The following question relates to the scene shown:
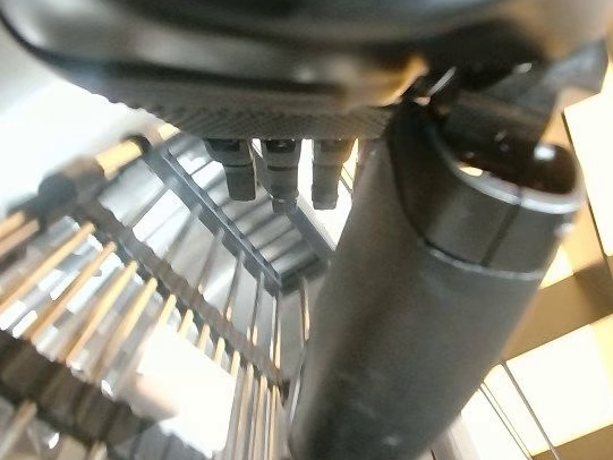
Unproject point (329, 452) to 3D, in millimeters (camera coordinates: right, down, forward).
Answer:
(5, 49, 75)

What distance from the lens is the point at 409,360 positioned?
0.060 m

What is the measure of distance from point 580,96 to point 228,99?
59 mm

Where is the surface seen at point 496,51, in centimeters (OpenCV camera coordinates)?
(2.8, -2.6, 5.0)

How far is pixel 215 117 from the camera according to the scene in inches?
2.96

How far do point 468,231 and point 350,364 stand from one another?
3.5cm

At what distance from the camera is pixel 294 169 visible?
14.2 centimetres

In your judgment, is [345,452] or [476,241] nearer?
[476,241]

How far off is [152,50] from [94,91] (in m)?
0.017

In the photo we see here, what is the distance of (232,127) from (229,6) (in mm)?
36

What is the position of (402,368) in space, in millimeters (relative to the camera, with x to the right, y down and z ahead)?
(17, 25, 61)

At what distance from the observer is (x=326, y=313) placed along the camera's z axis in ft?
0.236

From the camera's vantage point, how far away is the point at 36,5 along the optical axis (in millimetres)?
47

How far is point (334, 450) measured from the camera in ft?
0.244

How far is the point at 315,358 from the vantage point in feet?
0.250

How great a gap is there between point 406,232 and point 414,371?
2.6 centimetres

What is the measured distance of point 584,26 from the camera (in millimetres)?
48

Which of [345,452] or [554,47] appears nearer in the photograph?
[554,47]

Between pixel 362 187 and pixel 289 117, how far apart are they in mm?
25

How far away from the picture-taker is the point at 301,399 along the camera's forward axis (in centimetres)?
8.3
